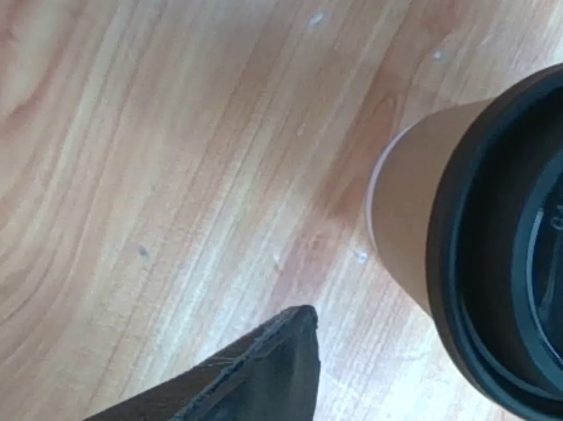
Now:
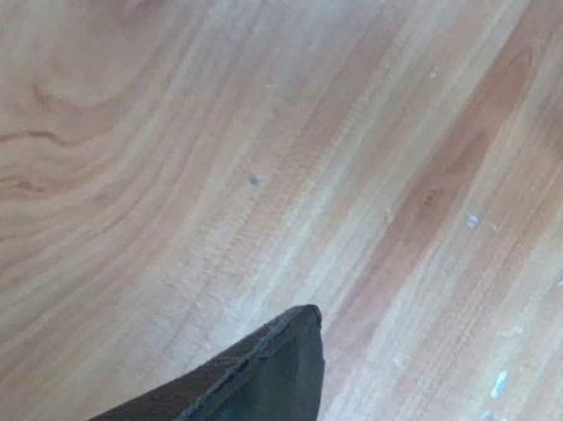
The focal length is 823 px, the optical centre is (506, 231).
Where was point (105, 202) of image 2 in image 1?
[8, 291]
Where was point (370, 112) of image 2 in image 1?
[245, 175]
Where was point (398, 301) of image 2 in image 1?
hidden
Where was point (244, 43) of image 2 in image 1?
[113, 133]
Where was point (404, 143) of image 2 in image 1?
[282, 197]
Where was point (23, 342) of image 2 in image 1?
out of view
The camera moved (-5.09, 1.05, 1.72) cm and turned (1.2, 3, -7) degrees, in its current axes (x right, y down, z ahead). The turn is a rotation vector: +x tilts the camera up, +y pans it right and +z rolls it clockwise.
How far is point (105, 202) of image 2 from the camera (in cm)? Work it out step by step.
In image 1: (8, 291)
Lens distortion: too large to triangulate
Depth ≈ 19.2 cm
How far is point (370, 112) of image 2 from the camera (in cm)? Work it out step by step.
In image 1: (245, 175)
Lens distortion: small
Corrected for the turn = (245, 175) rotated by (-1.2, -3, 7) degrees = (205, 157)
Disparity in x = 205 - 370 = -165 px
Pixels from centre = 205 - 506 = -301 px
Depth = (focal length × move right - pixels from centre × move ahead) / disparity = (823 × (-5.09) - (-301) × 1.72) / (-165) = (-4189.07 - (-517.72)) / (-165) = -3671.35 / (-165) = 22.3 cm
